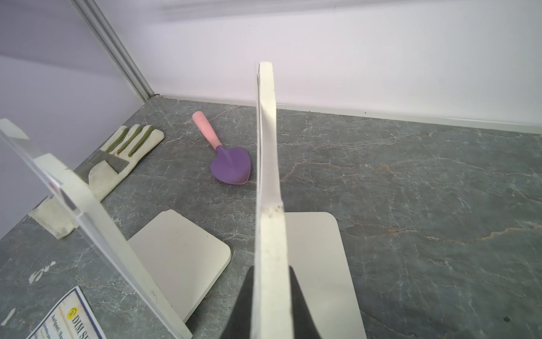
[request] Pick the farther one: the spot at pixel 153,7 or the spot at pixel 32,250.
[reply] The spot at pixel 153,7
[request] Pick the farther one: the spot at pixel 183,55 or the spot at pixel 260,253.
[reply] The spot at pixel 183,55
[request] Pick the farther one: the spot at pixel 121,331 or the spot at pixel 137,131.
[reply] The spot at pixel 137,131
